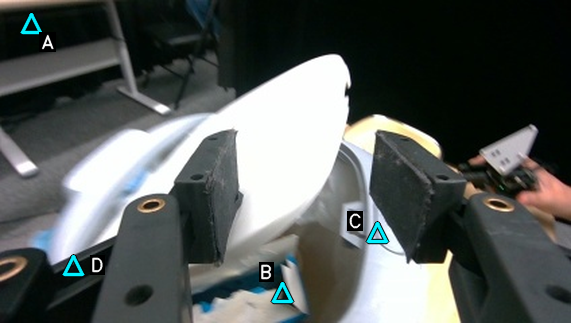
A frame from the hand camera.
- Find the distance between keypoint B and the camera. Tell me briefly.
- It's about 19.2 centimetres away.
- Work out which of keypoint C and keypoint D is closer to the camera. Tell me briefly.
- keypoint D
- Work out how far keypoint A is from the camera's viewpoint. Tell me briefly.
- 150.7 centimetres.
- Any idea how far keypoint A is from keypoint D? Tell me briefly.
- About 205.9 centimetres apart.
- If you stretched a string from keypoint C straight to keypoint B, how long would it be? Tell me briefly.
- Straight line: 7.6 centimetres.
